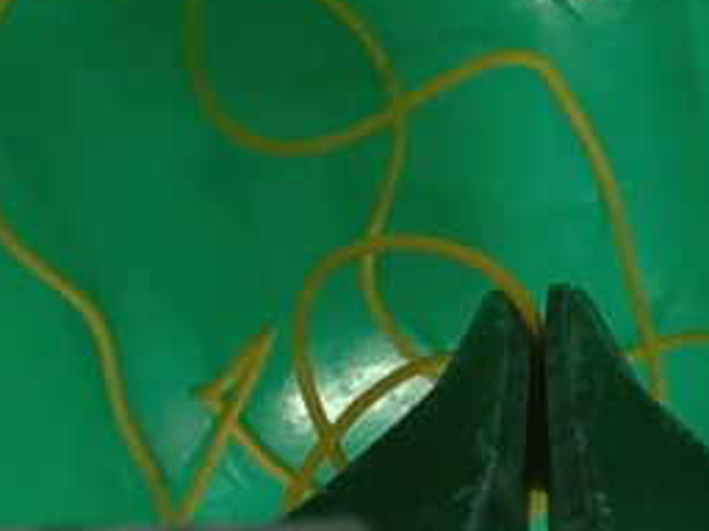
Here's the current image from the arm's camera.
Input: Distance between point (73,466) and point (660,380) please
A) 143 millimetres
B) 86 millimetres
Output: B) 86 millimetres
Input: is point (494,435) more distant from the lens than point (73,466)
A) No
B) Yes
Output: A) No
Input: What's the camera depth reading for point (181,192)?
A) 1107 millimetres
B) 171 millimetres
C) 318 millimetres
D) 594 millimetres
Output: B) 171 millimetres
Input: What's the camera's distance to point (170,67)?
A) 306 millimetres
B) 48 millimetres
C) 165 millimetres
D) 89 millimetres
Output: C) 165 millimetres
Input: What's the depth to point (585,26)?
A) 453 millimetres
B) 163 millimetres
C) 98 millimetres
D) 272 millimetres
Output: B) 163 millimetres
